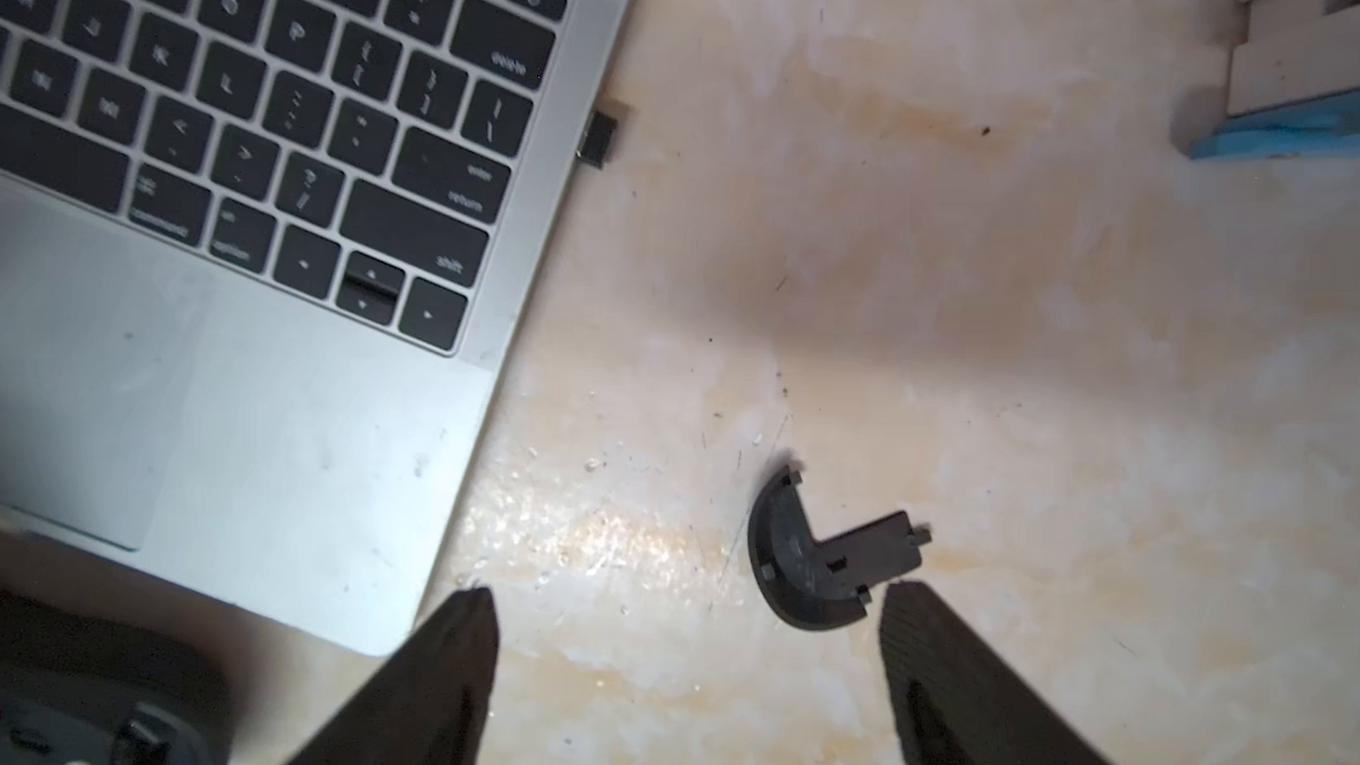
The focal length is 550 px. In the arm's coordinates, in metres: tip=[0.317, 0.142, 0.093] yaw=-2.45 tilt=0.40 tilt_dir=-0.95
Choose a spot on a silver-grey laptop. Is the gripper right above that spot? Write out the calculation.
Silver-grey laptop: pixel (250, 58)
Spot straight below the gripper: (678, 472)
Gap right in the picture ≈ -0.119 m
Gap up in the picture ≈ 0.113 m
Picture right, in the arm's axes = (cos(yaw), sin(yaw)) = (cos(-2.45), sin(-2.45)) = (-0.770, -0.638)
Picture up, in the arm's axes = (-sin(yaw), cos(yaw)) = (0.638, -0.770)
Move = gap right · picture right + gap up · picture up = -0.119 · (-0.770, -0.638) + 0.113 · (0.638, -0.770) = (0.164, -0.011) m
Target = tip + move = (0.317, 0.142) + (0.164, -0.011) = (0.481, 0.131) m
Distance to move = √(0.164² + (-0.011)²) = 0.164 m
Lined up (within 0.02 m)? 0.164 ≥ 0.02, so no
